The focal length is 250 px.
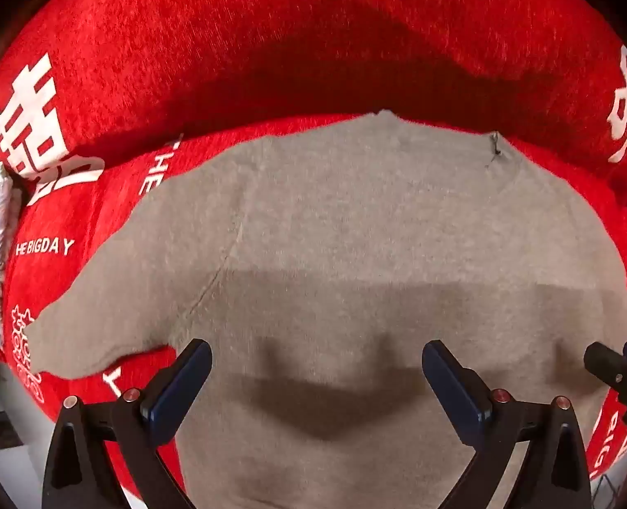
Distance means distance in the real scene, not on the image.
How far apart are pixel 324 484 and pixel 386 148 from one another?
249 mm

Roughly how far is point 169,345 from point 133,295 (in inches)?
2.05

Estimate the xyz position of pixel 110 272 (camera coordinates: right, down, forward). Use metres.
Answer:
(-0.177, 0.013, 0.169)

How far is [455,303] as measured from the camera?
0.14 m

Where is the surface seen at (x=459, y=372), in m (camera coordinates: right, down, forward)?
(0.055, 0.043, 0.076)

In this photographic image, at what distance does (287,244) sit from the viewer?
0.17 metres

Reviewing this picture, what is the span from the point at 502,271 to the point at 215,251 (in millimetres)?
206

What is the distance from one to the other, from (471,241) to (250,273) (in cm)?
15.5

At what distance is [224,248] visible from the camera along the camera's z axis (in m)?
0.17

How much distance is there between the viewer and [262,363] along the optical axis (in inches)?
5.62

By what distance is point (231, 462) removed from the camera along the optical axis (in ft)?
0.40

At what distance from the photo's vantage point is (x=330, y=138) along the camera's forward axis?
0.648 ft

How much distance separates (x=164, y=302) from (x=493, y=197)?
10.65 inches

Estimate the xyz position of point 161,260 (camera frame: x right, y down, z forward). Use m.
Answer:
(-0.119, 0.003, 0.173)

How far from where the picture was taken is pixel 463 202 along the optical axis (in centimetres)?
16.5

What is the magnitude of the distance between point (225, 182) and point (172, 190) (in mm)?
53

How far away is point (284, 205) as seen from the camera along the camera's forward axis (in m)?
0.18

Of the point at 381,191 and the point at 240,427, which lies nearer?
the point at 240,427

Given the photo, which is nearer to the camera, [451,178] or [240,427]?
[240,427]

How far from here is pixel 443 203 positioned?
0.546 feet
